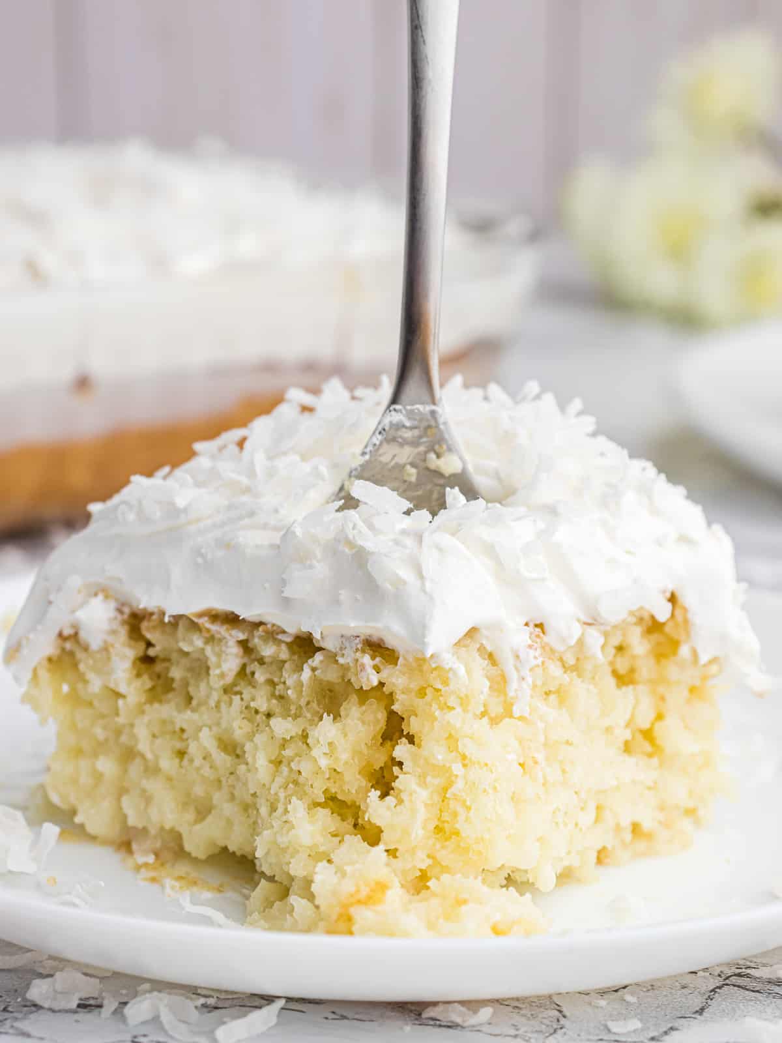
**Question:** wondering how long the yellow cake layer at (x=382, y=763) is
A rough figure will do.
**Answer:** 9 centimeters

**Question:** I want to know how far the yellow cake layer at (x=382, y=763) is from the camera. A rough figure will do.
**Answer:** 31 centimeters

